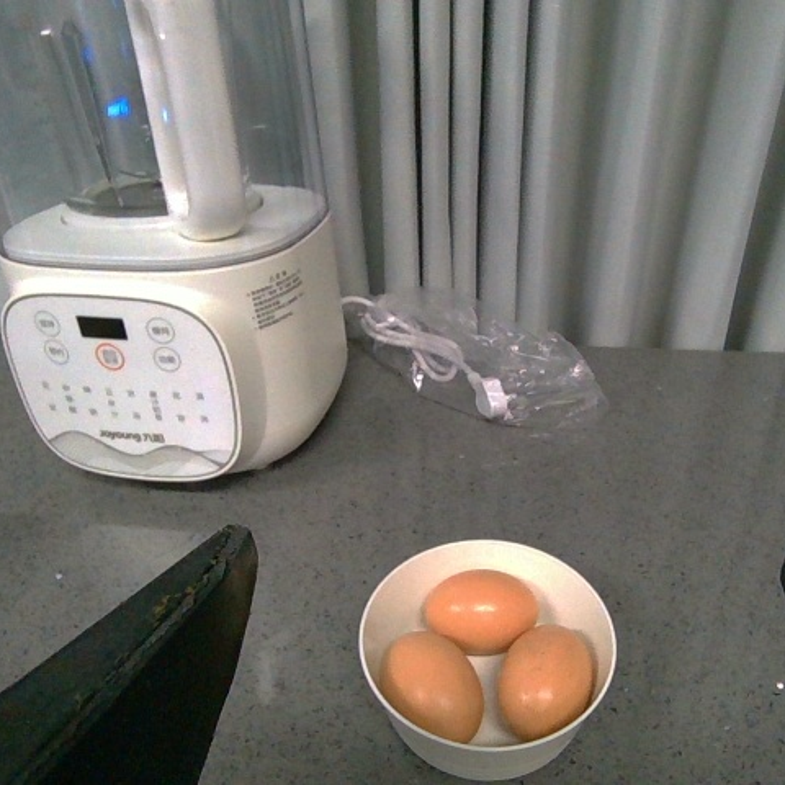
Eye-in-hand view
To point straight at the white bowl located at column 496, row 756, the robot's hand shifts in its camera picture down.
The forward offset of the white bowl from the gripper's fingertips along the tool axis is 7.8 cm.
